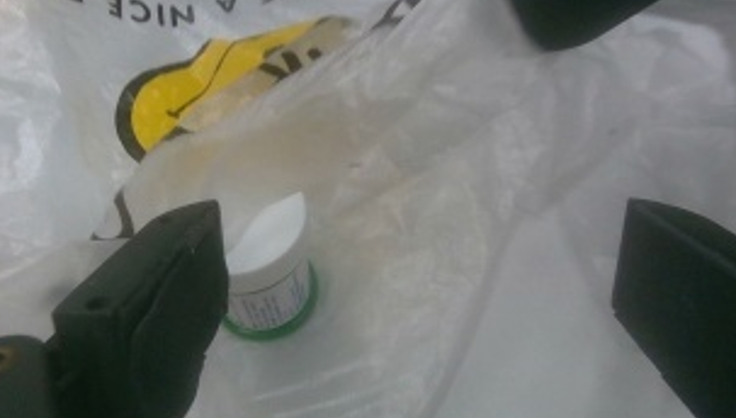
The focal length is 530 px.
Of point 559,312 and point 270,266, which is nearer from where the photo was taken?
point 270,266

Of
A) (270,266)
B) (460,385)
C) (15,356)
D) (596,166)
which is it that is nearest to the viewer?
(15,356)

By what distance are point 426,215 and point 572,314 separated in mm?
64

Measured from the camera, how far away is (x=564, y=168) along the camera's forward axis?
0.22 meters

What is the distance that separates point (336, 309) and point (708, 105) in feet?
0.68

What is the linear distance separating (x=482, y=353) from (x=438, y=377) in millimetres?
18

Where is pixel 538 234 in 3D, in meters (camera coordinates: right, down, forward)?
(0.067, 0.010, 0.207)

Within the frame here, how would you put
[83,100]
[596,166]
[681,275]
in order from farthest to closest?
[596,166] > [83,100] > [681,275]

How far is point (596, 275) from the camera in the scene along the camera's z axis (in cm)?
20.1

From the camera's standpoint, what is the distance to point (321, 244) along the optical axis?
195 millimetres

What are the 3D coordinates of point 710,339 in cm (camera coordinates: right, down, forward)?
(4.9, 1.9, 7.5)

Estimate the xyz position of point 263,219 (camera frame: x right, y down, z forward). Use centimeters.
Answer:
(-3.0, 0.3, 15.1)

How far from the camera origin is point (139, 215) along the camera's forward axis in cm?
16.3

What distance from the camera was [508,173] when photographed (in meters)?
0.21

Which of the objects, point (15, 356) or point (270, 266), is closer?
point (15, 356)

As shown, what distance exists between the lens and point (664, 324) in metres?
0.09

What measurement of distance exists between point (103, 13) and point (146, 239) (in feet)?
0.66

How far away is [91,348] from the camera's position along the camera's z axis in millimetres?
64

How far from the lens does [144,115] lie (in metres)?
0.21

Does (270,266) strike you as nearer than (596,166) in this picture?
Yes

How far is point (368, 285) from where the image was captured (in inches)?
7.51

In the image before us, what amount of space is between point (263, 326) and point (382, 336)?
0.134ft

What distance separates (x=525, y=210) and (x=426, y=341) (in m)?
0.07
